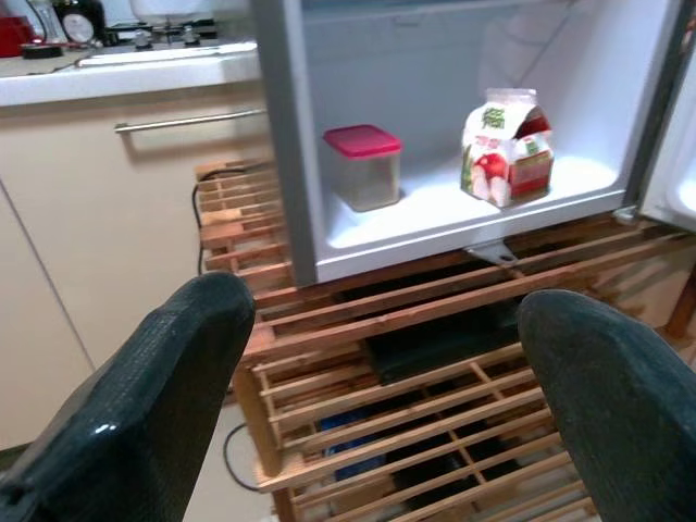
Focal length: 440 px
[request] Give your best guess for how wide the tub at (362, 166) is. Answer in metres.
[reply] 0.074
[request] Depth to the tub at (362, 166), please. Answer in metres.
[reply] 0.432
